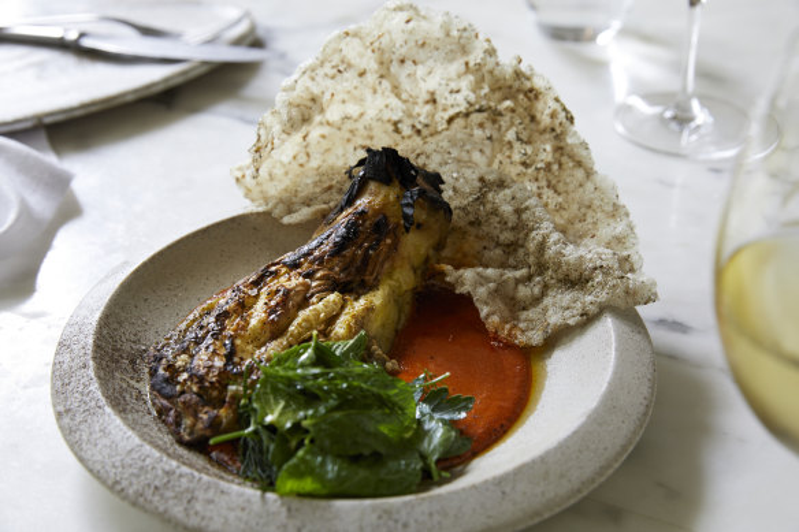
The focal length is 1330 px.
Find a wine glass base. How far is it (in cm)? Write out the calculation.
Position in the image: (683, 133)
Opposite edges: (616, 118), (776, 140)
Size in pixels = √((776 − 616)² + (140 − 118)²) = 162 px
Physical size ≈ 8.1 cm
Distance = focal length × physical size / size in pixels = 1330 × 8.1 / 162 = 66.5 cm
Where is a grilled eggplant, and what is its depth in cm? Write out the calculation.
Position in the image: (307, 296)
Opposite edges: (156, 410), (441, 183)
Size in pixels = √((441 − 156)² + (410 − 183)²) = 364 px
Physical size ≈ 13.1 cm
Distance = focal length × physical size / size in pixels = 1330 × 13.1 / 364 = 47.9 cm
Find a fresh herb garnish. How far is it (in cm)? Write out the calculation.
Position in the image: (344, 426)
Opposite edges: (212, 439), (469, 439)
Size in pixels = 469 − 212 = 257 px
Physical size ≈ 8.0 cm
Distance = focal length × physical size / size in pixels = 1330 × 8.0 / 257 = 41.4 cm
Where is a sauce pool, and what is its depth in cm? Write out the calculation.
Position in the image: (465, 363)
Opposite edges: (205, 450), (528, 354)
Size in pixels = √((528 − 205)² + (450 − 354)²) = 337 px
Physical size ≈ 12.1 cm
Distance = focal length × physical size / size in pixels = 1330 × 12.1 / 337 = 47.8 cm
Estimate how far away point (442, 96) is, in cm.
53.2
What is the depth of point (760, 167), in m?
0.35
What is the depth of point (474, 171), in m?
0.52
